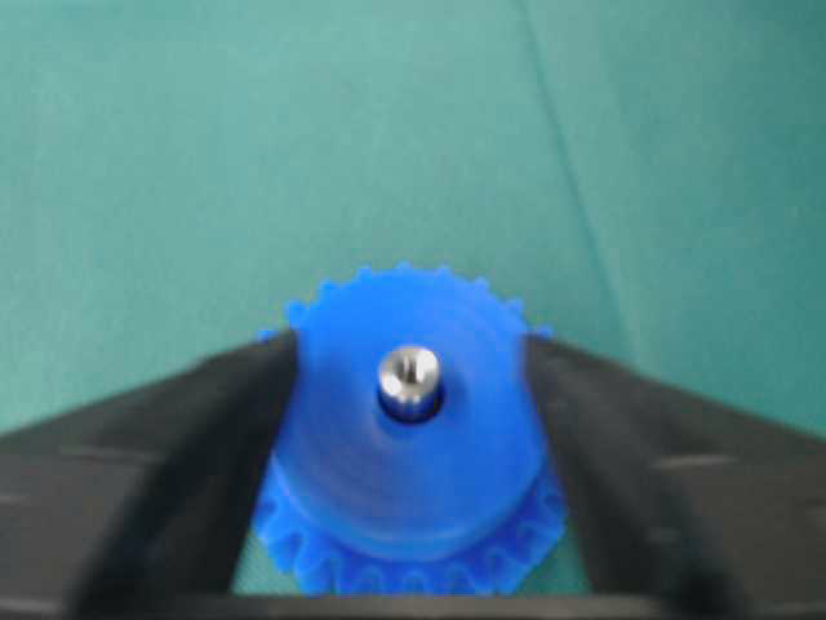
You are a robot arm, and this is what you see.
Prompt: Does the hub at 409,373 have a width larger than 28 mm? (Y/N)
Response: N

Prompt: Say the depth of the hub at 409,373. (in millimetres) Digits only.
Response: 168

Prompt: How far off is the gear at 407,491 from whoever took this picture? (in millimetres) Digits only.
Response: 162

